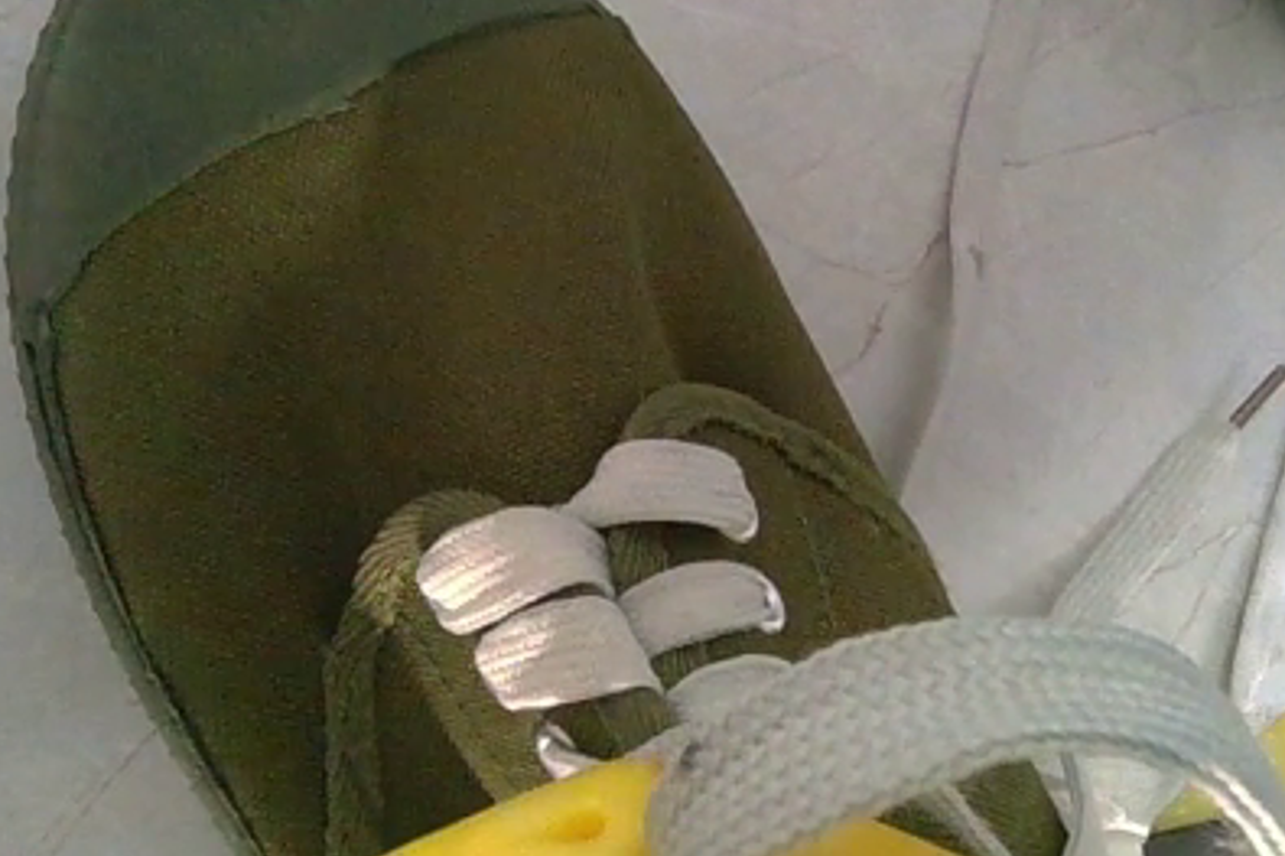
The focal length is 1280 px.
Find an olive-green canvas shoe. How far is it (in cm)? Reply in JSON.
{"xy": [398, 291], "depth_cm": 15.6}
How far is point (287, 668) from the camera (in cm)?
14.6
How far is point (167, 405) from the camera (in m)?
0.148
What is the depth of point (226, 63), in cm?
15.6
